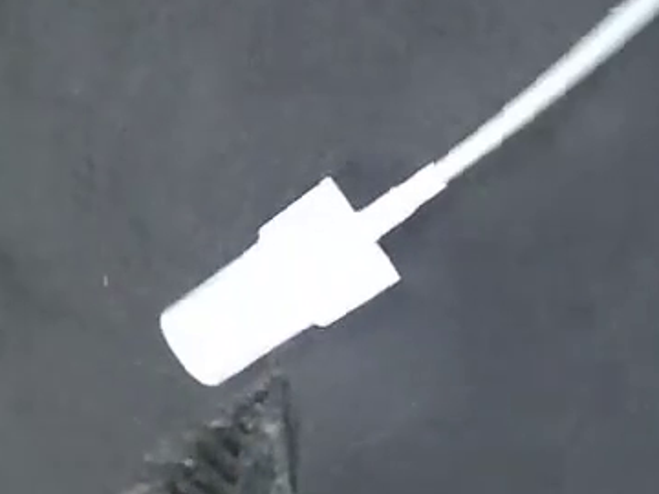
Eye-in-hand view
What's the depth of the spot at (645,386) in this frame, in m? Its depth is about 0.188 metres.
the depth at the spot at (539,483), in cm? About 18.9 centimetres from the camera.
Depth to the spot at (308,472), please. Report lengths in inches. It's about 6.9 inches away.
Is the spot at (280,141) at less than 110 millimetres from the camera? no
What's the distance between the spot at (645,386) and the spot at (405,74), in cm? approx 9.3 centimetres
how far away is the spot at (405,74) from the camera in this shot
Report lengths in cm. Maybe 15.7 centimetres.
